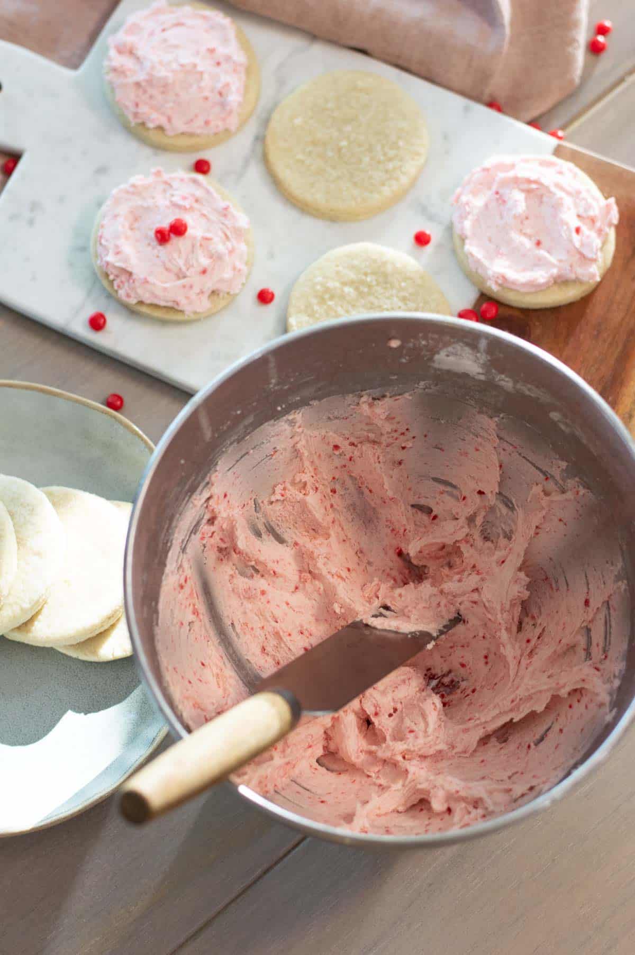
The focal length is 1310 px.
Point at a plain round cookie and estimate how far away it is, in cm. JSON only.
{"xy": [81, 573], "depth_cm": 60.2}
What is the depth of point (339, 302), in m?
0.681
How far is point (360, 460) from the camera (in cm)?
55.8
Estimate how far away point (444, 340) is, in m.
0.492
